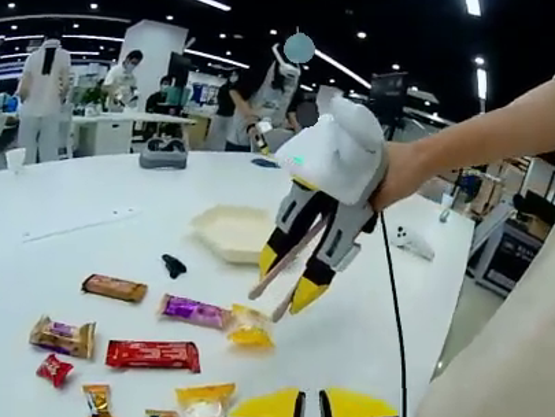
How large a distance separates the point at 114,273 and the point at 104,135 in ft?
8.56

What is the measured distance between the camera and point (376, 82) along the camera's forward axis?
6.682ft

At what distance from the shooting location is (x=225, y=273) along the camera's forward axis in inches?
16.56

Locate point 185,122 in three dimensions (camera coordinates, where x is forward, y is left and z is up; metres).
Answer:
(3.363, 1.132, 1.074)

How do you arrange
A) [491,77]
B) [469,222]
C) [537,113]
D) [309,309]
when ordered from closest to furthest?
[537,113], [309,309], [469,222], [491,77]

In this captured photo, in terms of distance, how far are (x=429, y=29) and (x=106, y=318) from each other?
459.4cm

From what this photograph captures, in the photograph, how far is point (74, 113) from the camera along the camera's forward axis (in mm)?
2443

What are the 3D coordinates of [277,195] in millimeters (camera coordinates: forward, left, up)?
(886, 0, 40)

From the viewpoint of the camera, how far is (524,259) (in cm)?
211.9

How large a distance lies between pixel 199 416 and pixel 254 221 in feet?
1.49

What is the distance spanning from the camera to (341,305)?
1.330 ft

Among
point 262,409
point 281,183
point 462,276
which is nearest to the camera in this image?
point 262,409

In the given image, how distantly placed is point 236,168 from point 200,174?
239 millimetres

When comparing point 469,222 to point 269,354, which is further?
point 469,222

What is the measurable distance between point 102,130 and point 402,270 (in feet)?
9.13

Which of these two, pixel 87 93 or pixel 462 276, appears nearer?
pixel 462 276

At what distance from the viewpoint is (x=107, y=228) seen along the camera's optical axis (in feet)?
1.54

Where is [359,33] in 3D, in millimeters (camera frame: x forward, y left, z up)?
(4082, -1250, 2968)

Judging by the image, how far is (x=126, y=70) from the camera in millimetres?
3397

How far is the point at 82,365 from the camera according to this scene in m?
0.20

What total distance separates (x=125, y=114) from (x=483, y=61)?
4666mm

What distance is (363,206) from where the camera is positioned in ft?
0.80
